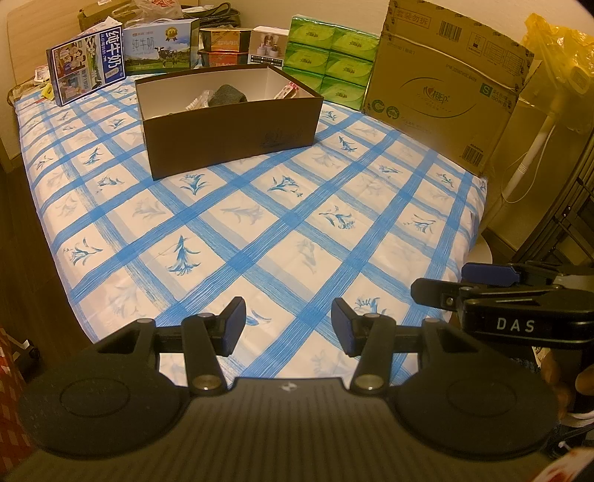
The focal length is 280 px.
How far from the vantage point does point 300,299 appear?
0.337 m

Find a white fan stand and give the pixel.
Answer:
[536,148]

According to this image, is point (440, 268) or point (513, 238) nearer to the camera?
point (440, 268)

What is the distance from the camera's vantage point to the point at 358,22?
986 mm

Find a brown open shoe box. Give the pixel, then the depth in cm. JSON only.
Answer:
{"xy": [230, 122], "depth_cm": 43.5}

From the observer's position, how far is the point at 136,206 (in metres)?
0.393

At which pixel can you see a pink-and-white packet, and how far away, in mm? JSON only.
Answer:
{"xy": [288, 91], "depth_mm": 547}

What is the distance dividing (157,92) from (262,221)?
0.413 metres

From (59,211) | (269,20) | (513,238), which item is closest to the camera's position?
(59,211)

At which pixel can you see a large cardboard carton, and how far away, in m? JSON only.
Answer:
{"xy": [446, 85], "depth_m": 0.544}

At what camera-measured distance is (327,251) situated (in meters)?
0.393

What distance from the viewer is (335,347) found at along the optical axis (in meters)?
0.300

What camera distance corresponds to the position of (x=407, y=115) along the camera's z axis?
66.8 centimetres

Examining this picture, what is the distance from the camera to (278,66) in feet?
2.515

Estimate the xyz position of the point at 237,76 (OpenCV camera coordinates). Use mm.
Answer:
(-127, -392, 596)

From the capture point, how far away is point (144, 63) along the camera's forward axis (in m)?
0.777

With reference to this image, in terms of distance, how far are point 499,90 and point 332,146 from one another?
1.504ft

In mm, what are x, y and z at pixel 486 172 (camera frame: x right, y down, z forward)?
(577, -185, 644)

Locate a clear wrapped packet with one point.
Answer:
(199, 102)

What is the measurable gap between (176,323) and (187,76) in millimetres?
534

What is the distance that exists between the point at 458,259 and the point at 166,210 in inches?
19.38

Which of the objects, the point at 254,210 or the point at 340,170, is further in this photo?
the point at 340,170

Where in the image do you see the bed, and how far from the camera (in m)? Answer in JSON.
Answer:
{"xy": [260, 230], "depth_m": 0.400}
